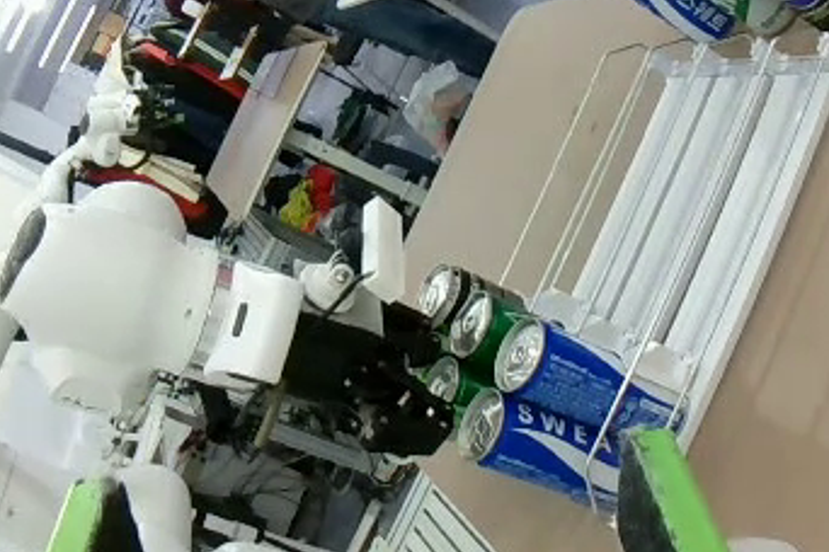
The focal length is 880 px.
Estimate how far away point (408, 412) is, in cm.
58.9
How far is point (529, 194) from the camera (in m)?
0.966
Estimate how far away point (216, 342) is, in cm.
52.9
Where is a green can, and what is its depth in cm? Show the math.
Position in the image: (476, 332)
Opposite edges: (463, 361), (503, 300)
Span in the image = √((503 - 463)² + (361 - 300)²) = 73 px
Actual span ≈ 5.3 cm
Depth = focal length · actual span / span in the image = 880 · 5.3 / 73 = 63.9 cm
